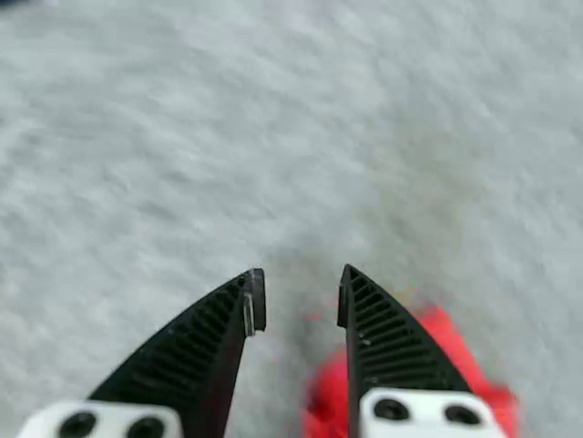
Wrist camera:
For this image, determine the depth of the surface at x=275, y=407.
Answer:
Around 7.8 inches
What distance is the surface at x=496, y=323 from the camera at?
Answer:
Around 8.3 inches
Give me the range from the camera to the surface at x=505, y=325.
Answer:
Around 8.4 inches
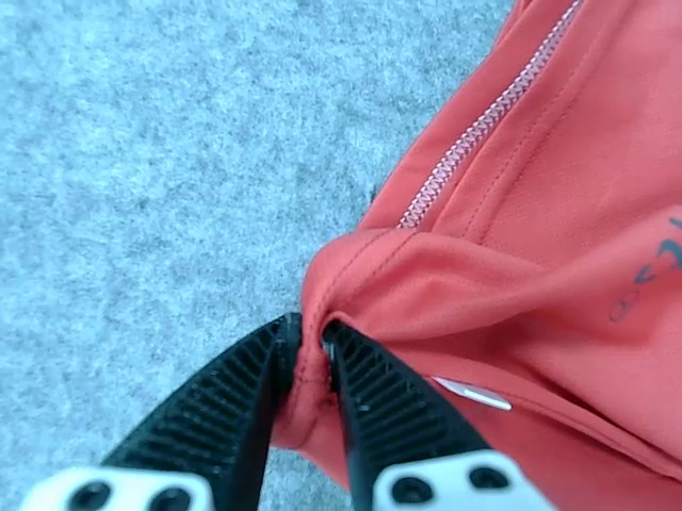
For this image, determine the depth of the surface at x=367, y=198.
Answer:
Around 6.3 inches
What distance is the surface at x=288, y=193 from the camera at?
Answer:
Around 6.2 inches
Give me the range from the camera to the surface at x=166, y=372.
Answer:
Around 5.9 inches
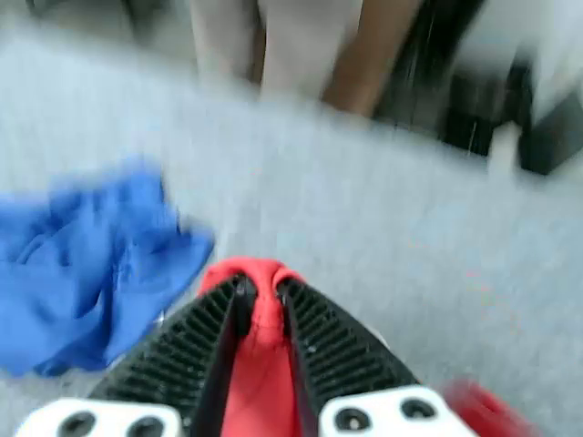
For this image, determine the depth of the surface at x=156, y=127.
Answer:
Around 19.8 inches
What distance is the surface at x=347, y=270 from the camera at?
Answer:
Around 16.6 inches
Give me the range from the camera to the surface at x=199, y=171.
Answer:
Around 18.6 inches
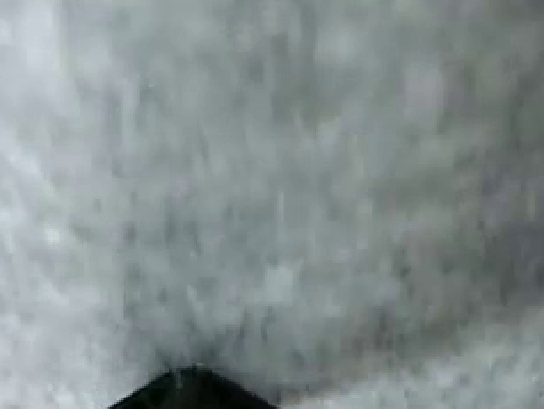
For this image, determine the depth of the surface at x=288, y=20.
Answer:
Around 4.4 inches
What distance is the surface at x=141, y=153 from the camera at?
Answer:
Around 4.8 inches
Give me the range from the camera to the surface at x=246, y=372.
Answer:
Around 6.0 inches
